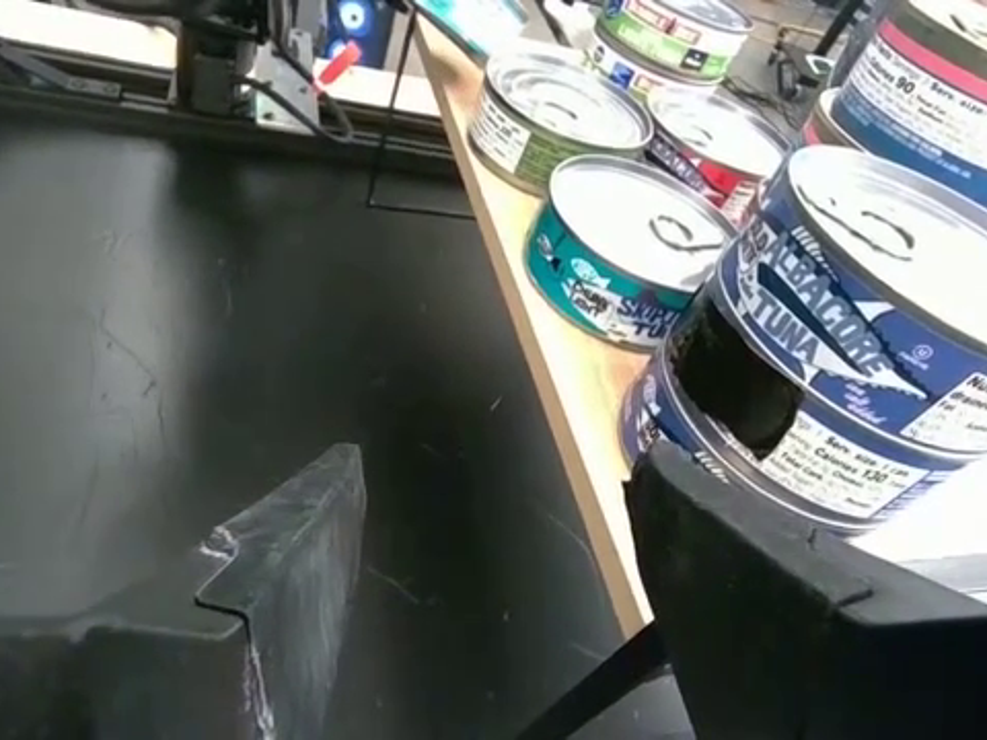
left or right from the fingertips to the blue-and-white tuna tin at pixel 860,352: right
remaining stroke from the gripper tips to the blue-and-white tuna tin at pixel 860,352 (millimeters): 42
